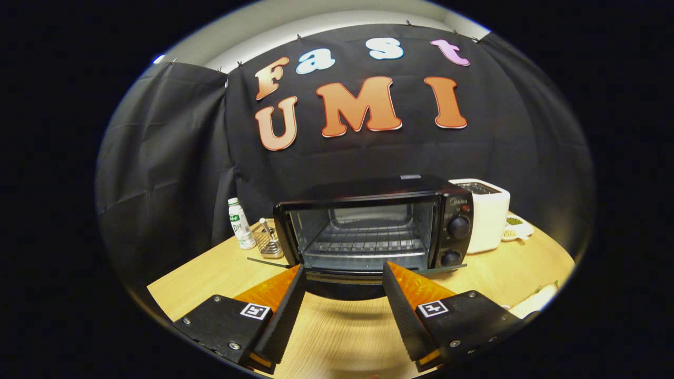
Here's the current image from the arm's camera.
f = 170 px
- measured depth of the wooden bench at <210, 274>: 12.7 inches
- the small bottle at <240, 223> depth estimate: 16.9 inches
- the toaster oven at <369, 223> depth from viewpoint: 18.1 inches
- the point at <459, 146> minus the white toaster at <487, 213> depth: 12.2 inches
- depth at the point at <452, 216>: 7.9 inches
